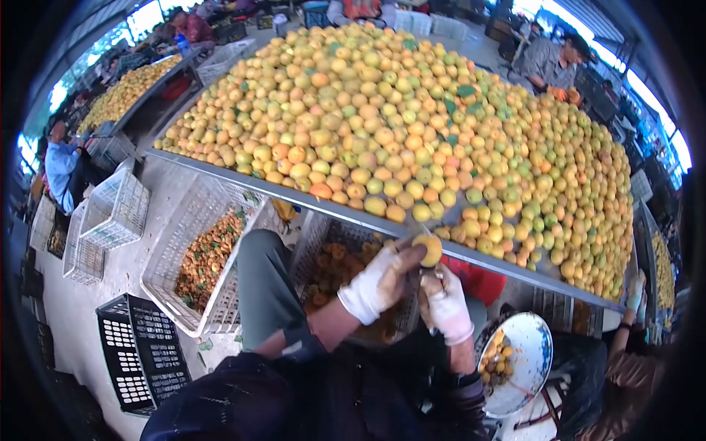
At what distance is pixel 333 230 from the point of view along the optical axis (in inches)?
36.52

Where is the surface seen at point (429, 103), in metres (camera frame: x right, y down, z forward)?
(0.213, -0.333, 0.534)

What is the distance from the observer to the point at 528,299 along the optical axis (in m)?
0.797

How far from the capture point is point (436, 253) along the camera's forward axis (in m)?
0.289

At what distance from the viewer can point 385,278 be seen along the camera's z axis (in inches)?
11.23

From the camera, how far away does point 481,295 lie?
776 mm

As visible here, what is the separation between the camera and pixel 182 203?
26.22 inches

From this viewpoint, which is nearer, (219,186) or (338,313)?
(338,313)

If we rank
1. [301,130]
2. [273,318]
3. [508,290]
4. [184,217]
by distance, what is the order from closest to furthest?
[273,318] < [301,130] < [184,217] < [508,290]

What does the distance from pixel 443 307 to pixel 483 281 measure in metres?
0.659

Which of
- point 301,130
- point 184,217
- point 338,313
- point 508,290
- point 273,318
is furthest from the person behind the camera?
point 508,290

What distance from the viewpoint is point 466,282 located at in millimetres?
840

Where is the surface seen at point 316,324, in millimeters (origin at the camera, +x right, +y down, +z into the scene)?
(-50, 139, 289)

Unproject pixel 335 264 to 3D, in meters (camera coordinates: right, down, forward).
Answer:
(-0.059, 0.146, 0.800)

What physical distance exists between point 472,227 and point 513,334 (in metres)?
0.499

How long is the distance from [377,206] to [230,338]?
778mm

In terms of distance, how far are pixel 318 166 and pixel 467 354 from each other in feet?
1.596

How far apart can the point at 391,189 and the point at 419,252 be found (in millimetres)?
255

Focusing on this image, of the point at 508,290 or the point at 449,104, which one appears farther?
the point at 508,290

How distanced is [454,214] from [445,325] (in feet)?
1.094

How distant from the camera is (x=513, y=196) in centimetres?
47.4

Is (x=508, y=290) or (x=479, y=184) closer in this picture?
(x=479, y=184)

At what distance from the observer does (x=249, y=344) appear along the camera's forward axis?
1.286 ft
